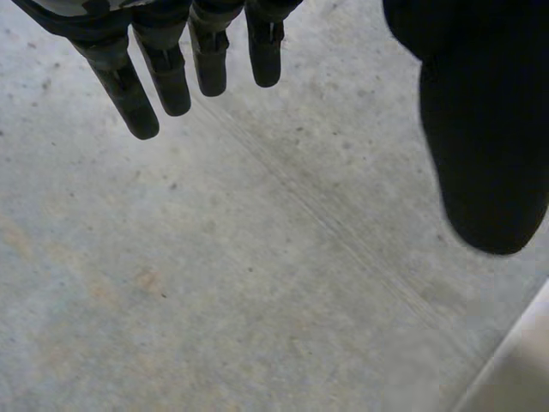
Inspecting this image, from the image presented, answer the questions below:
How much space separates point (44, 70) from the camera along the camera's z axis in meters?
0.558

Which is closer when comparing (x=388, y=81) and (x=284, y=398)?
(x=284, y=398)

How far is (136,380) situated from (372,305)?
0.328 m

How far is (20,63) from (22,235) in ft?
0.987

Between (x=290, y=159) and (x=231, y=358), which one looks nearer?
(x=231, y=358)

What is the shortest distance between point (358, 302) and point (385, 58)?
1.403 feet

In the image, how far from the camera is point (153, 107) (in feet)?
1.793

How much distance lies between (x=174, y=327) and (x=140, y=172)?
9.21 inches

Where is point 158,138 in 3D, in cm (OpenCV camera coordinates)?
(-18.5, -11.1, 53.1)

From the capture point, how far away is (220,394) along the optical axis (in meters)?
0.428

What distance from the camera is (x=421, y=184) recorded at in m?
0.530

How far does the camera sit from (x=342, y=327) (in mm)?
460

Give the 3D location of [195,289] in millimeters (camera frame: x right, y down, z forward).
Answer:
(-111, 112, 465)

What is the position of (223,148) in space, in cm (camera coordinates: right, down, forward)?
(-8.2, -9.5, 53.1)

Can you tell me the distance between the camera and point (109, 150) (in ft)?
1.709

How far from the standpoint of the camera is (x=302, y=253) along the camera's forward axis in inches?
19.20

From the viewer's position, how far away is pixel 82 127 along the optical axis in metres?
0.530

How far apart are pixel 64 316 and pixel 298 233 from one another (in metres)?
0.337

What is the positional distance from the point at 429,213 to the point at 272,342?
0.303 meters

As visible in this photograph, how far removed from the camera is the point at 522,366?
448 mm
